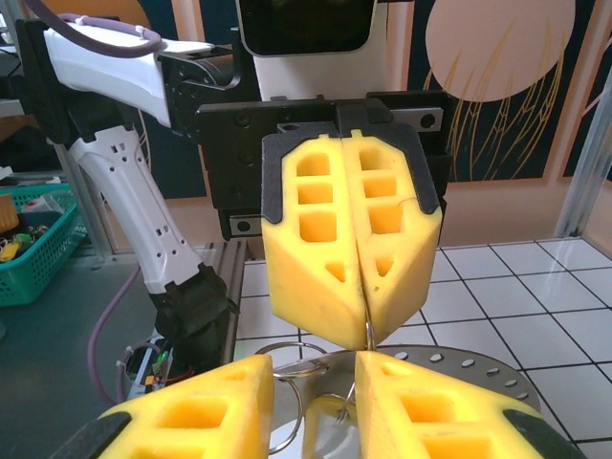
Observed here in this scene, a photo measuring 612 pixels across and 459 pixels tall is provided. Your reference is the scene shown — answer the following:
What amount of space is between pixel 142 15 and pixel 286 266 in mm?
667

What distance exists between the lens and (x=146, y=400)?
68 millimetres

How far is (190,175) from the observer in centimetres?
74.2

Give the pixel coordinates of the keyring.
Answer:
[300,414]

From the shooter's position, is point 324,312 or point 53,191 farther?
point 53,191

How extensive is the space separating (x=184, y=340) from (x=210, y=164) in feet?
1.268

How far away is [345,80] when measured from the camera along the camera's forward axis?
0.151 m

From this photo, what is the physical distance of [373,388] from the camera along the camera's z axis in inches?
2.81

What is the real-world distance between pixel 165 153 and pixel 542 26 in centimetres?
71.2

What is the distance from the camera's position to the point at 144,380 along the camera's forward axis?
1.716 feet

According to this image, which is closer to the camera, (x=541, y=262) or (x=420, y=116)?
(x=420, y=116)

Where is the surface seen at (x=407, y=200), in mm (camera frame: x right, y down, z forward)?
(29, -10, 109)

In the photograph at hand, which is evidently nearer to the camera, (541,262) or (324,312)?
(324,312)

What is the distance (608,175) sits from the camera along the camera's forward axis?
0.755 meters

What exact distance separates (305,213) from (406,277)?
0.106 ft

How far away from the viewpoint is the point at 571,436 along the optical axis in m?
0.430

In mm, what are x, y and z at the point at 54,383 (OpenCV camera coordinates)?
(-351, 210, 521)

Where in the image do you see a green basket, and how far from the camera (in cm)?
(36, 246), 64.5 cm

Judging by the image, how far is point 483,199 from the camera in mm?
806
